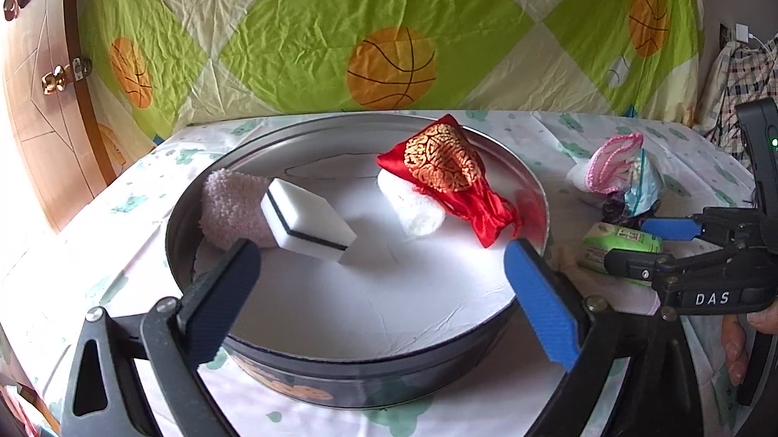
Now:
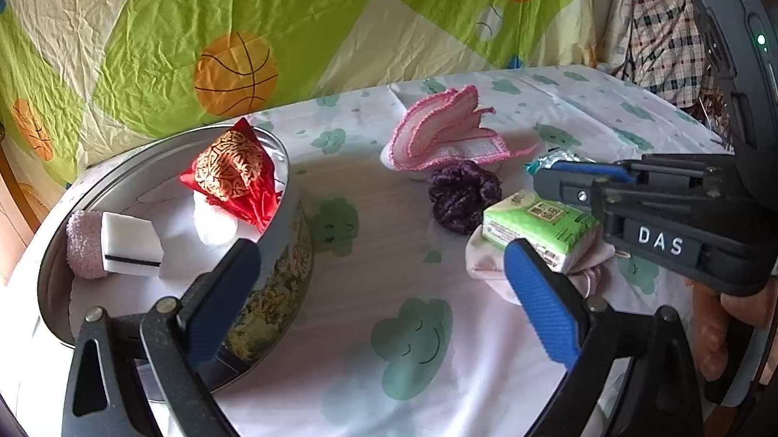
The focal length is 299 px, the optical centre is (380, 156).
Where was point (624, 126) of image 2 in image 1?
[718, 185]
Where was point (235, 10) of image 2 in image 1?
[409, 6]
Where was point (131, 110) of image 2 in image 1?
[265, 78]
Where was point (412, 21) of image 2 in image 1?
[558, 56]
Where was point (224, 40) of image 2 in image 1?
[391, 32]
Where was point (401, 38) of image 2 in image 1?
[548, 70]
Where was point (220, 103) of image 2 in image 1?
[369, 93]
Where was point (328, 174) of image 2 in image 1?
hidden
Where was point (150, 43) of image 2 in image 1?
[306, 14]
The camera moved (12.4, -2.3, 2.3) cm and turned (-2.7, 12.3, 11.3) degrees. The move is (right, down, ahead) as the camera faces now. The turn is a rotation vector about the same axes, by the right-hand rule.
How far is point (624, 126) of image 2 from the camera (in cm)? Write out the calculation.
Same point in image 1: (718, 185)
Lens distortion: too large to triangulate
Estimated depth ≈ 30.7 cm
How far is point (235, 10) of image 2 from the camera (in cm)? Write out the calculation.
Same point in image 1: (409, 6)
Lens distortion: too large to triangulate
Estimated depth ≈ 36.5 cm
